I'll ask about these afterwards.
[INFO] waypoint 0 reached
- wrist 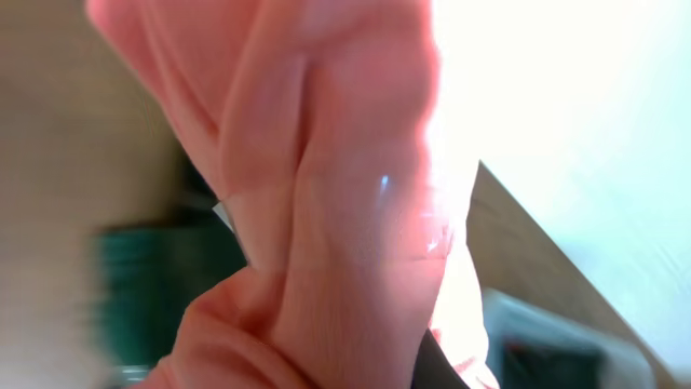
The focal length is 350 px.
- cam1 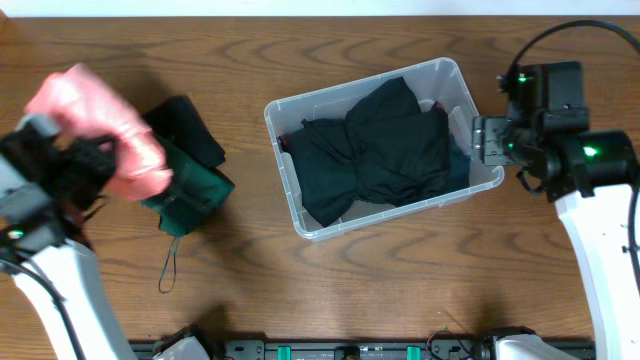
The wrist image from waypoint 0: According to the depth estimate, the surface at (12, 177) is 10 inches from the camera.
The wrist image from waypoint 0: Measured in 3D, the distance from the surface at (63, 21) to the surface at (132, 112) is 4 inches.
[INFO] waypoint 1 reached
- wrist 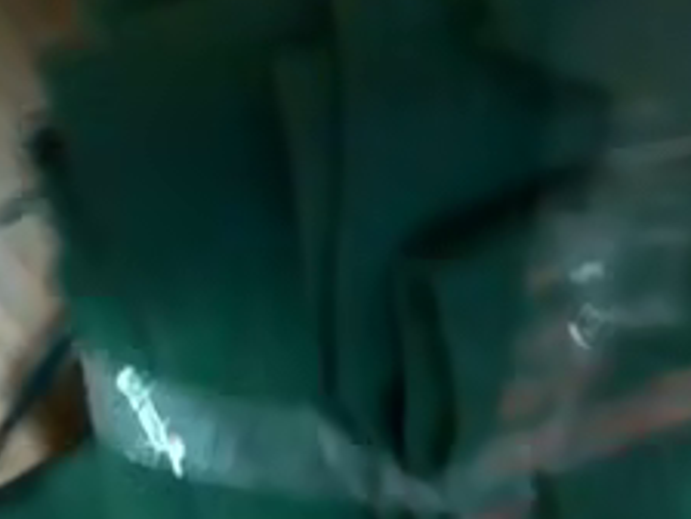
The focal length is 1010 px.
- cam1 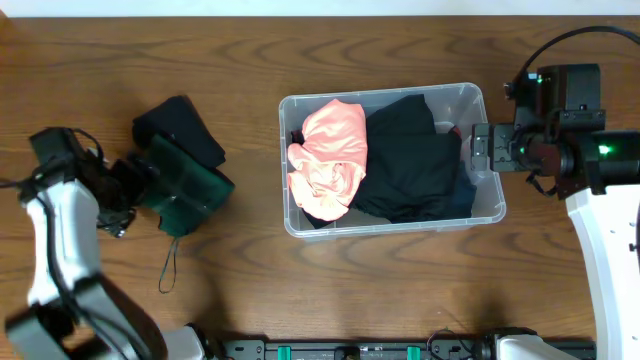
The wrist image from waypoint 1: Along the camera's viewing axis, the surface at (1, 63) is 6 inches out.
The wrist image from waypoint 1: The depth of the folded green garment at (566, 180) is 4 inches.
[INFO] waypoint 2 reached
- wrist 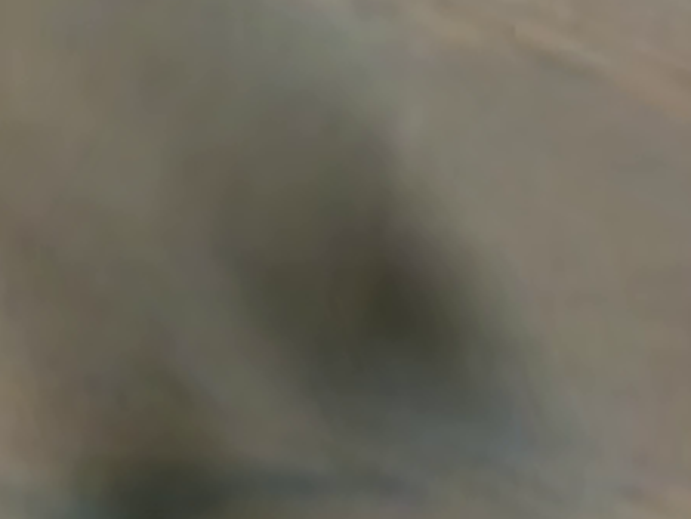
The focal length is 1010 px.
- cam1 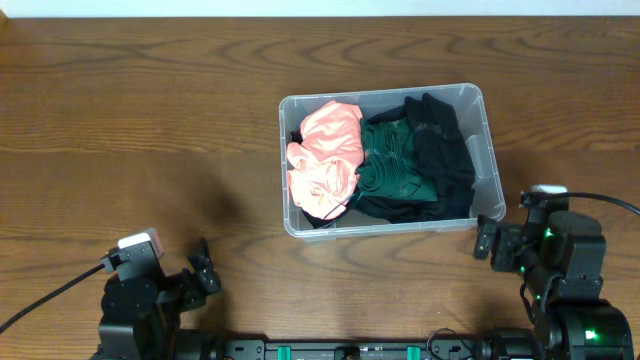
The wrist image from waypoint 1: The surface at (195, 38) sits 4 inches from the camera.
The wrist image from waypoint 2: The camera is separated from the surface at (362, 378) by 13 inches.
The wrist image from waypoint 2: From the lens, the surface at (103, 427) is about 12 inches away.
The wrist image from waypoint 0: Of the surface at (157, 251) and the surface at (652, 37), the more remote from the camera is the surface at (652, 37).
